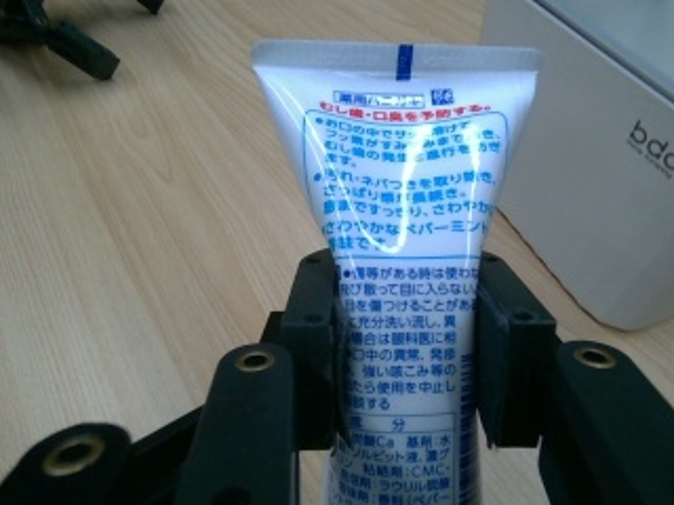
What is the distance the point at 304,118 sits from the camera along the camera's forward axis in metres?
0.089

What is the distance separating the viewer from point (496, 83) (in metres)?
0.085

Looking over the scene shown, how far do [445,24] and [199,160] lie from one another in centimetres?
23.3

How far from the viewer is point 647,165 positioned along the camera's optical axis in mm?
144

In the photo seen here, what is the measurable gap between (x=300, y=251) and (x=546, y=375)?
183 millimetres

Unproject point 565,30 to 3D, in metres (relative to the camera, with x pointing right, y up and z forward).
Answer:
(0.080, 0.078, 0.156)

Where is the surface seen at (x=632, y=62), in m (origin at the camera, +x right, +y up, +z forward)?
(0.093, 0.060, 0.138)

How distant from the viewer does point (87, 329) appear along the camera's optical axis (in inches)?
8.85

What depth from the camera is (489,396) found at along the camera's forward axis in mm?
77

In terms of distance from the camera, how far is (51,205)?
274 mm

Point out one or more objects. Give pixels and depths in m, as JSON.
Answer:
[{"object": "white toothpaste tube", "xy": [405, 177], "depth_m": 0.084}]

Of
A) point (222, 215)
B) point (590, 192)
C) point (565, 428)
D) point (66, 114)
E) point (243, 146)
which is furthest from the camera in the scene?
point (66, 114)

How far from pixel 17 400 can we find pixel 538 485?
221 millimetres

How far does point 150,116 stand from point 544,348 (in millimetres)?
311

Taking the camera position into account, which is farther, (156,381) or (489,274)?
(156,381)

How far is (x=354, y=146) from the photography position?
87 mm

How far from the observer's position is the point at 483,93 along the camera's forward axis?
85 mm
